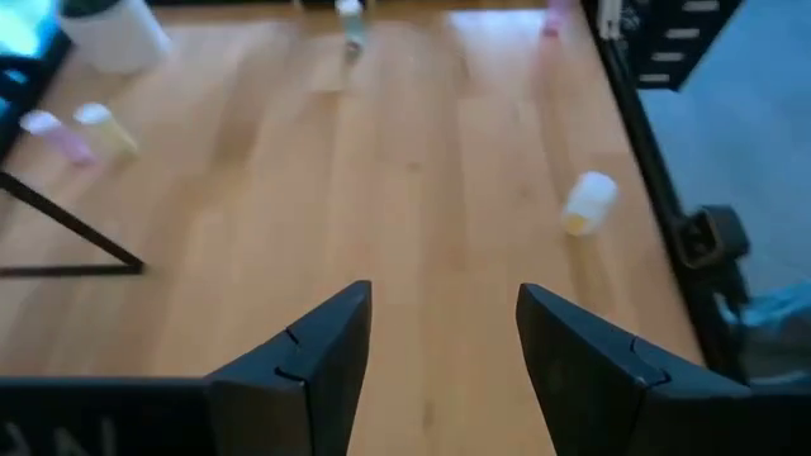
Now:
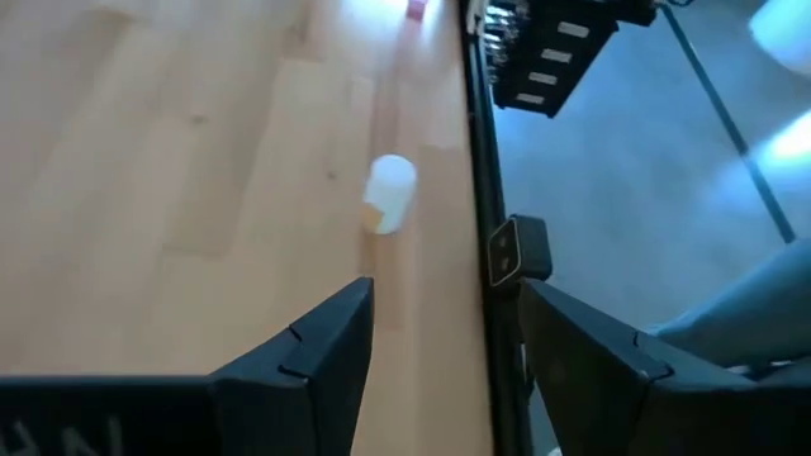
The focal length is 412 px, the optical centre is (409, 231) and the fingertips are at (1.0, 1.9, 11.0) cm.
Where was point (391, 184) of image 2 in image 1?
[595, 195]
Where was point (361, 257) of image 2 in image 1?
[569, 258]
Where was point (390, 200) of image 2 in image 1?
[594, 207]
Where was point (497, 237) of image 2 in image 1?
[686, 226]
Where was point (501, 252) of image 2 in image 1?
[693, 239]
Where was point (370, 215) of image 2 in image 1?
[573, 223]
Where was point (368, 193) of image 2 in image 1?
[570, 205]
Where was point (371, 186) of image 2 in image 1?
[575, 200]
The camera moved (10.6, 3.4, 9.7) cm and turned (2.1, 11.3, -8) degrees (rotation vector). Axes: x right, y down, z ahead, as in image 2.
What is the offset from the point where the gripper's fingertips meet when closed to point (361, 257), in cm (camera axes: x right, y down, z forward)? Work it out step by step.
In image 1: (569, 258)
Lens distortion: small
With the camera's turn undone = (569, 258) rotated by (-2.1, -11.3, 8) degrees = (476, 287)
Parallax in x = 476 − 361 = 115 px
Pixels from centre = 476 − 409 = 67 px
Depth = (focal length × move right − pixels from centre × move ahead) ÷ parallax = (412 × 10.6 − 67 × 9.7) ÷ 115 = (4367.2 − 649.9) ÷ 115 = 3717.3 ÷ 115 = 32.3 cm
Right of the camera = (x − centre x) × depth ÷ focal length = (361 − 409) × 32.3 ÷ 412 = -3.8 cm
Down from the camera = (y − centre y) × depth ÷ focal length = (257 − 231) × 32.3 ÷ 412 = 2.0 cm
Offset = (right, down, depth) − fingertips = (-3.8, 2.0, 32.3) − (1.0, 1.9, 11.0) = (-4.8, 0.1, 21.3) cm
Between the fingers? no
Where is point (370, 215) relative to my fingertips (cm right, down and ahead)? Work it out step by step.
In image 1: (573, 223)
Lens distortion: small
With the camera's turn undone = (573, 223) rotated by (-2.1, -11.3, 8) degrees = (484, 254)
Parallax in x = 484 − 370 = 114 px
Pixels from centre = 484 − 409 = 75 px
Depth = (focal length × move right − pixels from centre × move ahead) ÷ parallax = (412 × 10.6 − 75 × 9.7) ÷ 114 = (4367.2 − 727.5) ÷ 114 = 3639.7 ÷ 114 = 31.9 cm
Right of the camera = (x − centre x) × depth ÷ focal length = (370 − 409) × 31.9 ÷ 412 = -3.0 cm
Down from the camera = (y − centre y) × depth ÷ focal length = (215 − 231) × 31.9 ÷ 412 = -1.2 cm
Offset = (right, down, depth) − fingertips = (-3.0, -1.2, 31.9) − (1.0, 1.9, 11.0) = (-4.0, -3.1, 20.9) cm
Between the fingers? no
